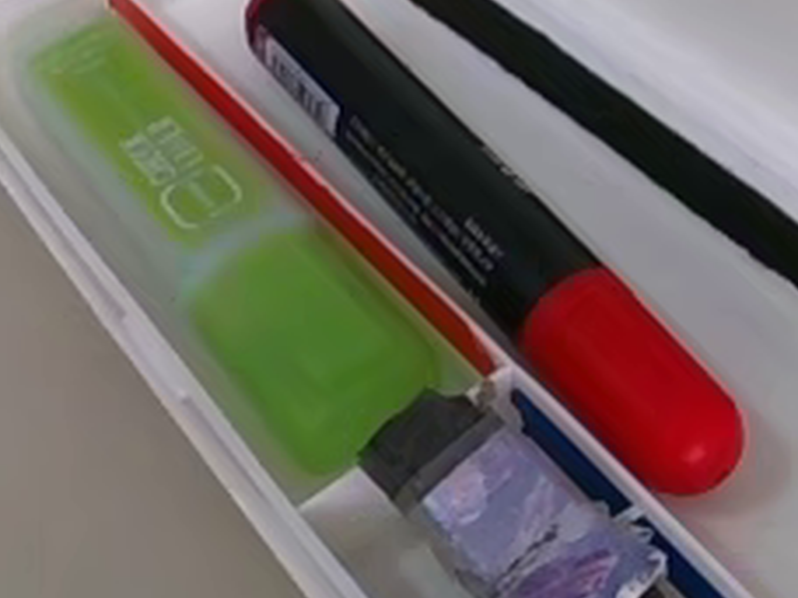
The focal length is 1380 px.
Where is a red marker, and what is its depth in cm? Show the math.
Location: (565, 309)
Edges: (453, 272), (532, 193)
Apparent span = √((532 − 453)² + (272 − 193)²) = 112 px
Real span ≈ 1.8 cm
Depth = focal length × real span ÷ apparent span = 1380 × 1.8 ÷ 112 = 22.2 cm
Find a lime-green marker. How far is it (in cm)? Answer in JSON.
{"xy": [323, 354], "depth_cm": 20.9}
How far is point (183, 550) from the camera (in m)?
0.21
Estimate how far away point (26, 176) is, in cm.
23.9
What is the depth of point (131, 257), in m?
0.24
